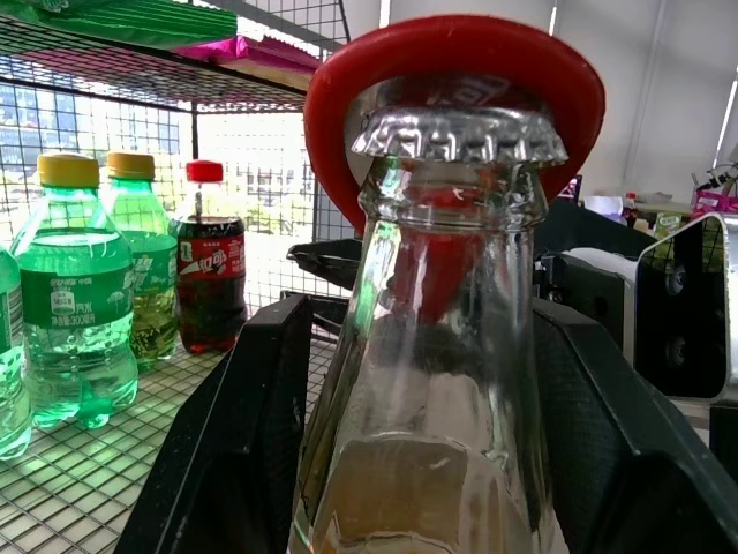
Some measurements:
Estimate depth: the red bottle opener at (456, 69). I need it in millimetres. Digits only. 65
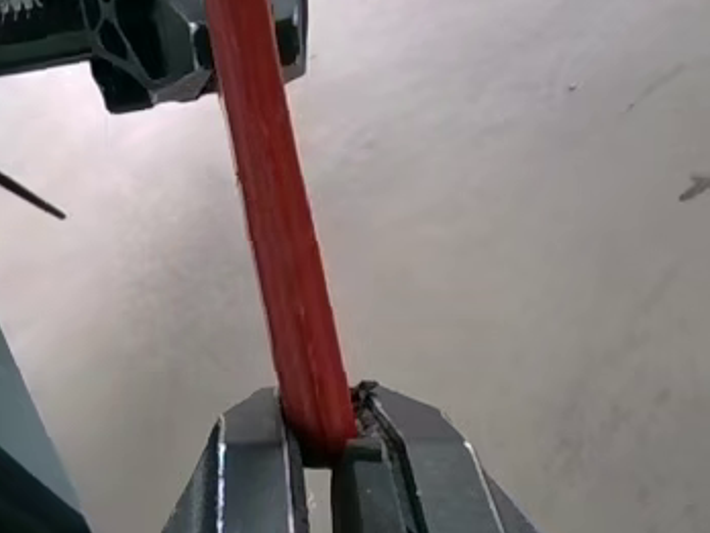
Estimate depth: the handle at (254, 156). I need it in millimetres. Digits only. 79
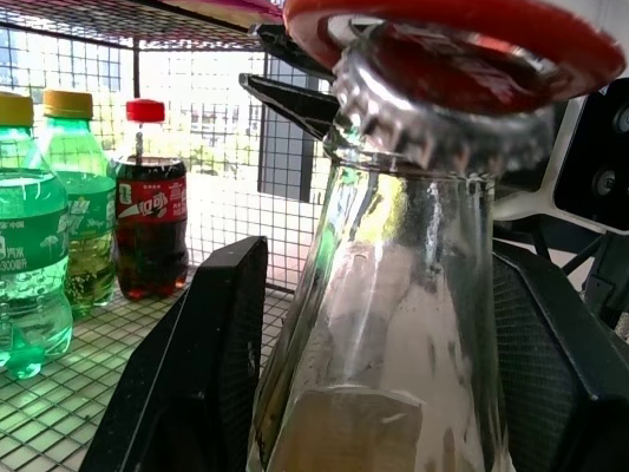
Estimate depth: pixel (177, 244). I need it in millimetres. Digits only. 379
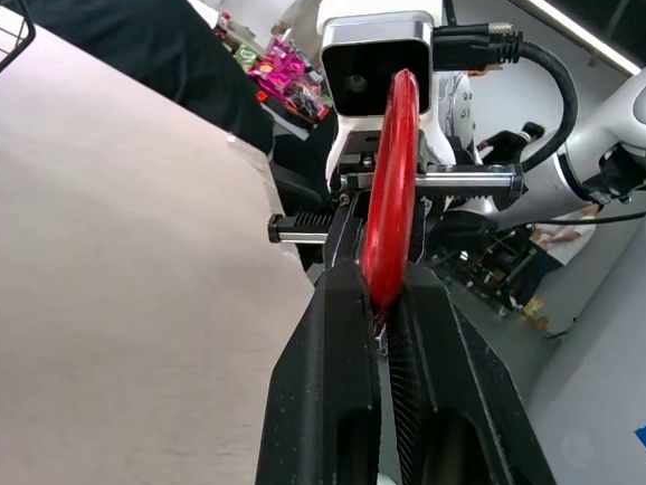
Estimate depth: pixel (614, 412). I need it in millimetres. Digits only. 248
